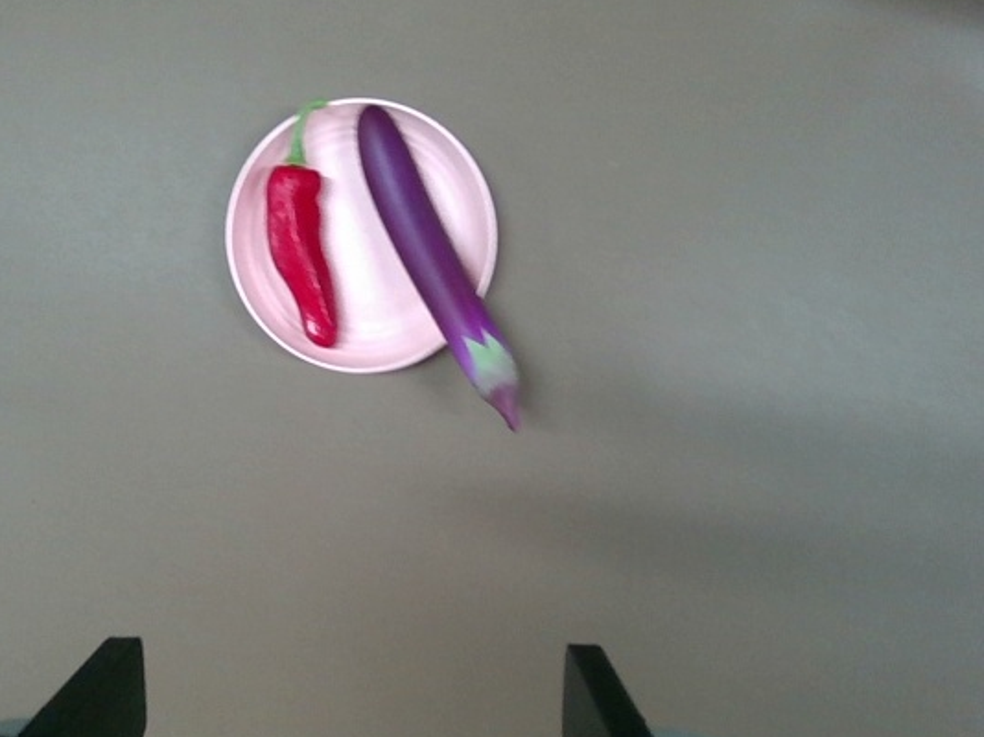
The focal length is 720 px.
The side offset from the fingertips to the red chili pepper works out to seven centimetres left.
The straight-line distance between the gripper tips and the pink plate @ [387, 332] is forty-one centimetres.
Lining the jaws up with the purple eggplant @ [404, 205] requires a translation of one centimetre right and eighteen centimetres up.
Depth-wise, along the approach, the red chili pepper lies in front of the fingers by thirty-six centimetres.
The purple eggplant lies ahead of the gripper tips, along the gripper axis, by thirty-five centimetres.
